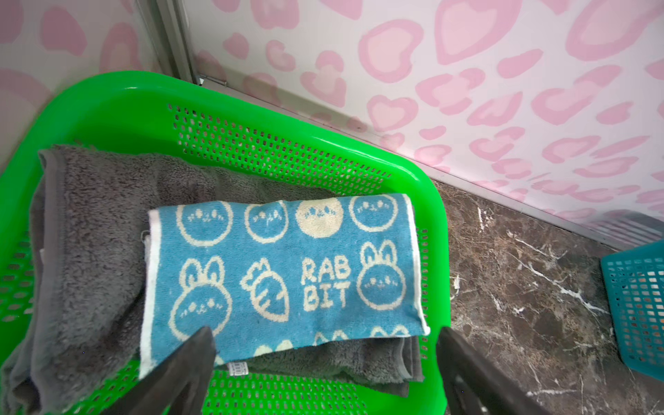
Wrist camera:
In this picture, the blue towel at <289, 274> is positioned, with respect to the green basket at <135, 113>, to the right.
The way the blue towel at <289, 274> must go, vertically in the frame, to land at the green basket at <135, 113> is up.
